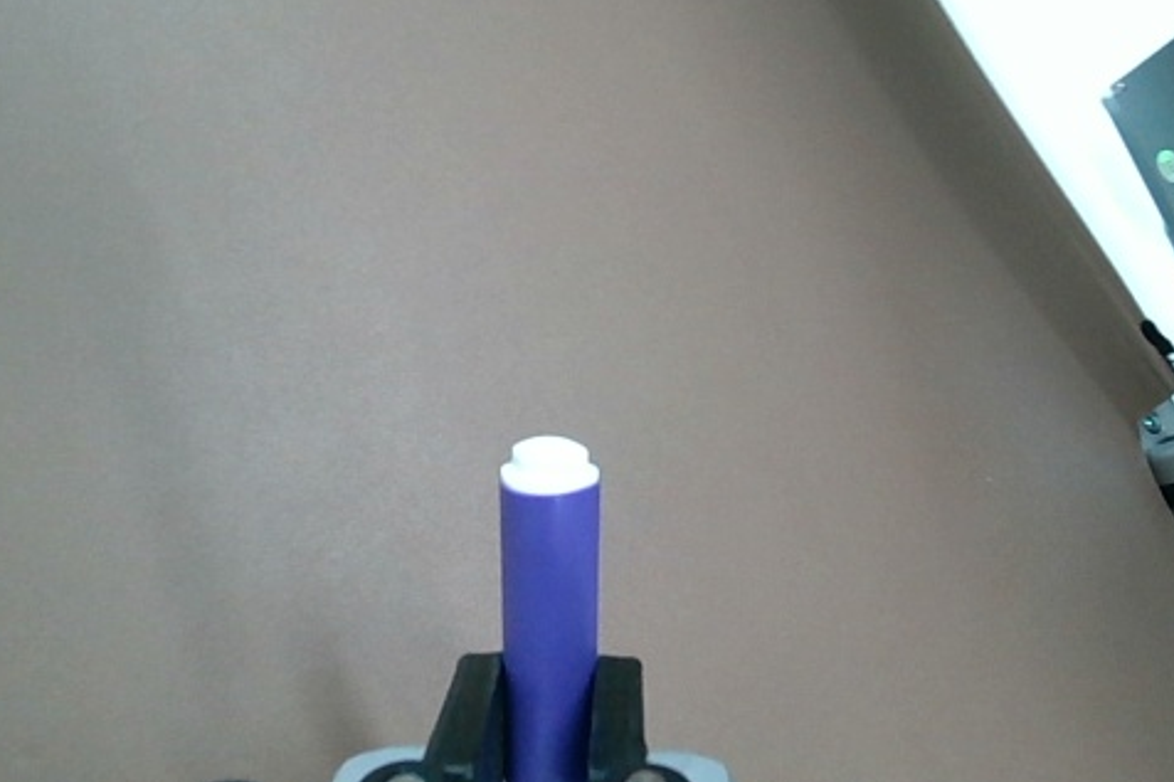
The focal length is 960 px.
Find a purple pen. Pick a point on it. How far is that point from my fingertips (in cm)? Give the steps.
Where the fingertips would meet: at (547, 717), depth ≈ 16.4 cm
Purple pen: at (546, 479), depth ≈ 14.4 cm
Ahead = object depth − fingertip depth = 14.4 − 16.4 = -2.0 cm
Right of the fingertips ≈ 0.1 cm
Down from the fingertips ≈ -4.4 cm
Straight-line distance = √(ahead² + right² + down²) = √((-2.0)² + 0.1² + (-4.4)²) = 4.8 cm
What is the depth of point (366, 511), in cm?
32.1
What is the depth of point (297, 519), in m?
0.32
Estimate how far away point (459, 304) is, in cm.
35.5
